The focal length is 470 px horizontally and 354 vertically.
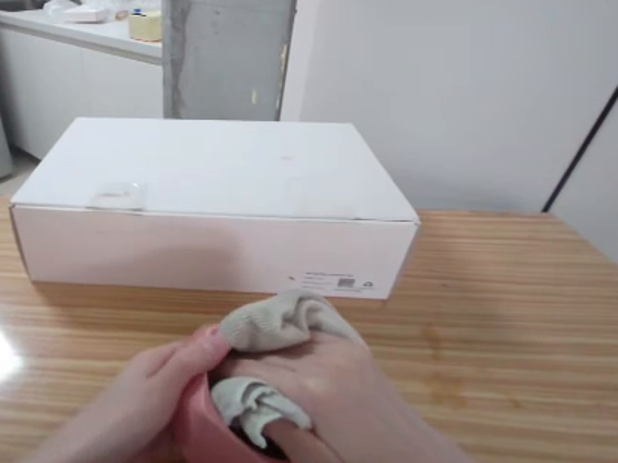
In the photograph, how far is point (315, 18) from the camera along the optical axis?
25.31 inches

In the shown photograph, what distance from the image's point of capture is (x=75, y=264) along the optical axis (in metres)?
0.43

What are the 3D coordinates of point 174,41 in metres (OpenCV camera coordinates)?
(-0.219, -0.428, 0.720)

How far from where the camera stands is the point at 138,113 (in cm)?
122.0

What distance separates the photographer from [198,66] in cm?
73.3

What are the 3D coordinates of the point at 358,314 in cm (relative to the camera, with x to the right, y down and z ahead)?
(3.7, 9.3, 49.8)

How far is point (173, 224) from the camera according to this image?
0.41m

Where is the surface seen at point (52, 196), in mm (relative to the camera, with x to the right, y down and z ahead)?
(-221, -32, 381)

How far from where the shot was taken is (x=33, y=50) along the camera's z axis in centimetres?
117.9

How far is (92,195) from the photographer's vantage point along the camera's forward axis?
0.39 meters

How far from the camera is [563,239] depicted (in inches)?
26.04

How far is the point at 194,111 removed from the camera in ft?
2.68
